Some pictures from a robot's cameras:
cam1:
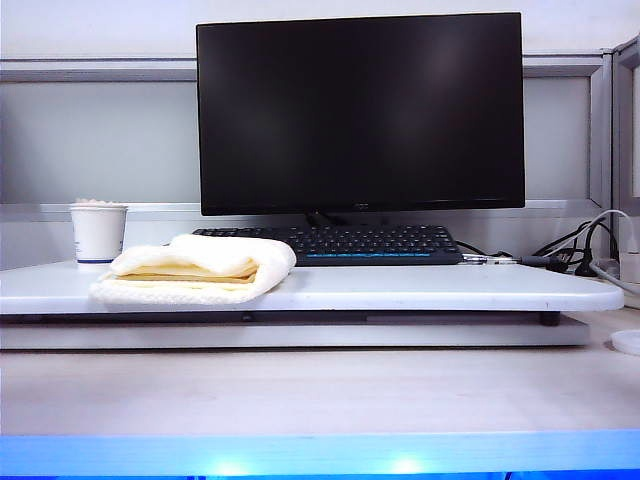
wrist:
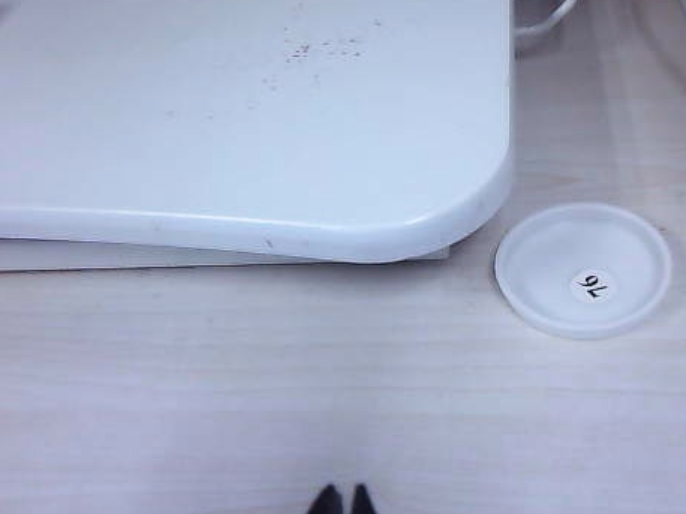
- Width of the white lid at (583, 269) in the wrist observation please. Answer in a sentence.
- To grasp the white lid at (583, 269) in the wrist observation, the gripper must open about 70 millimetres.
